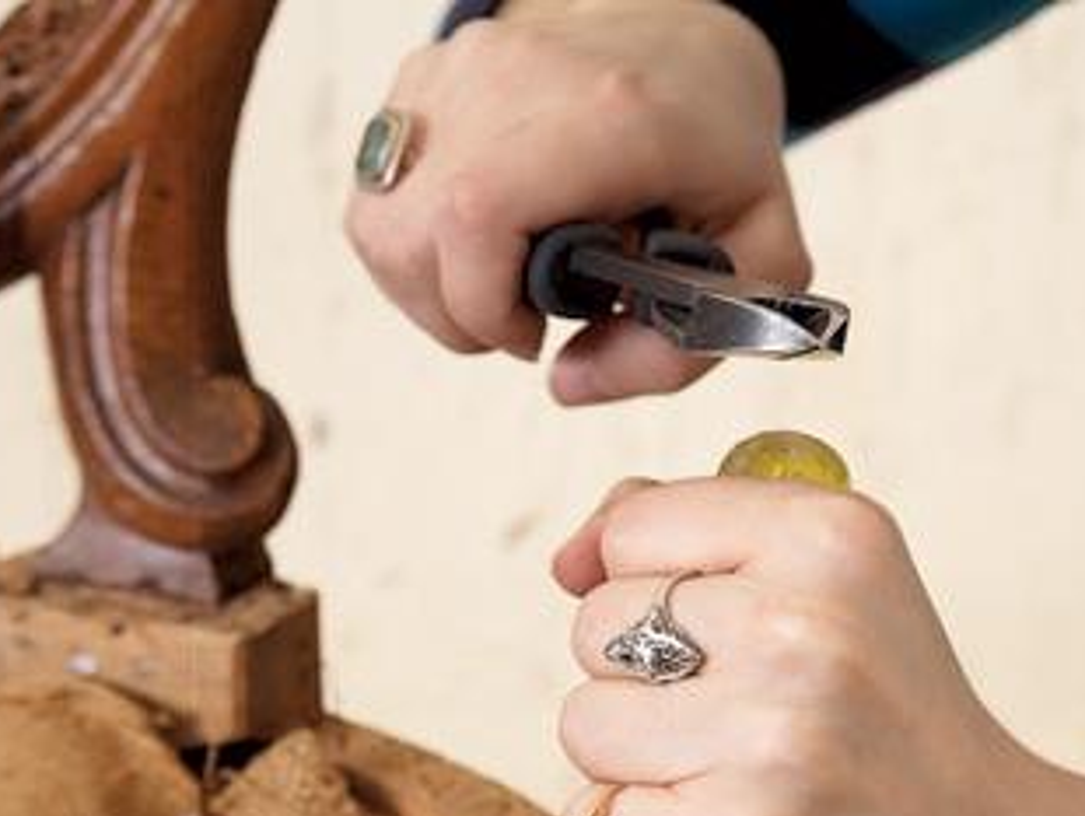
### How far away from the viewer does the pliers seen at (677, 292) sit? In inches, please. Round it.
Roughly 39 in from the viewpoint.

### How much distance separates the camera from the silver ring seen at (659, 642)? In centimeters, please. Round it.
Looks like 90 cm.

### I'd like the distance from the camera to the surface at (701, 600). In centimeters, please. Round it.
Looks like 90 cm.

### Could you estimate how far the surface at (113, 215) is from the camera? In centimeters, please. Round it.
134 cm from the camera.

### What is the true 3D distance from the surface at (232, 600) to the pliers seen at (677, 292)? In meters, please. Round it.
0.36 m

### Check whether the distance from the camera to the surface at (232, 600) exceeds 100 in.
No

